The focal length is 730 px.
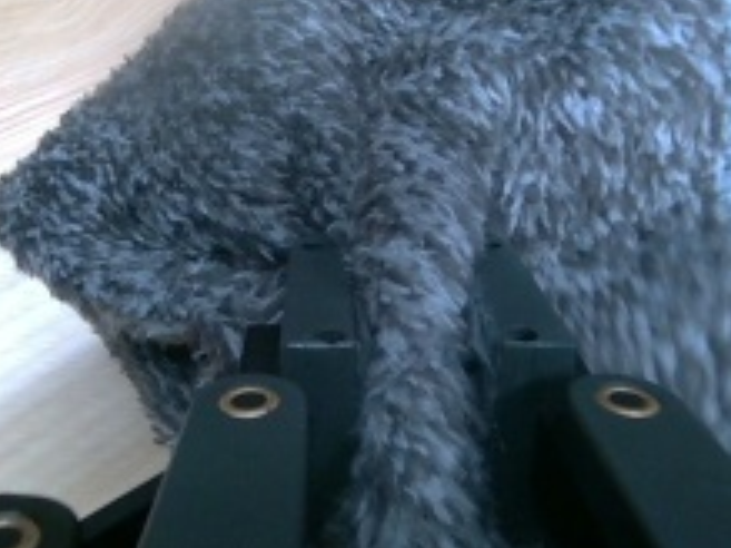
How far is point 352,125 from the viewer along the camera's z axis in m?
0.11

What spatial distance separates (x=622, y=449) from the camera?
0.220 feet

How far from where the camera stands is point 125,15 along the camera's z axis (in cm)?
19.9

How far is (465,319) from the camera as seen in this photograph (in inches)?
3.47

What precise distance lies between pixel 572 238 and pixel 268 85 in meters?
0.05

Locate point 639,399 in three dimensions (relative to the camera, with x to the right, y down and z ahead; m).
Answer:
(0.028, 0.013, 0.076)

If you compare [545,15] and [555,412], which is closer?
[555,412]

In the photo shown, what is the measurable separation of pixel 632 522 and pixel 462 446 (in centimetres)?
2.4

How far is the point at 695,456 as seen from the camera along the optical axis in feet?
0.22

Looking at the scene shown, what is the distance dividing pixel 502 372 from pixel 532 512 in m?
0.02

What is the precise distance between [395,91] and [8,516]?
7.5cm

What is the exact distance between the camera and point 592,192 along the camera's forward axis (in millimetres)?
99

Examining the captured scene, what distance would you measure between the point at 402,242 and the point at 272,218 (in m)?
0.03

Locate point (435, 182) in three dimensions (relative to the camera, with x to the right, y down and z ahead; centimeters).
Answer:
(0.9, -1.2, 9.6)

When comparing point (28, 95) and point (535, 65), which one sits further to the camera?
point (28, 95)

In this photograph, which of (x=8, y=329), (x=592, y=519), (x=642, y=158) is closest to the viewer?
(x=592, y=519)

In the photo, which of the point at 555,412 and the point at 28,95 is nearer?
the point at 555,412

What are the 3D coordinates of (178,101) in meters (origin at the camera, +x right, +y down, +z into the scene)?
(-0.032, -0.029, 0.119)

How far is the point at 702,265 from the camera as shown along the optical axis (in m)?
0.10

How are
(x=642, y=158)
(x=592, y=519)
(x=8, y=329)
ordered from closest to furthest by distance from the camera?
(x=592, y=519)
(x=642, y=158)
(x=8, y=329)

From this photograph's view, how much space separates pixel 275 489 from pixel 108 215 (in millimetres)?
71

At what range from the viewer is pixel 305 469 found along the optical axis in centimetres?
6.4

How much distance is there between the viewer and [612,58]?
0.330 feet
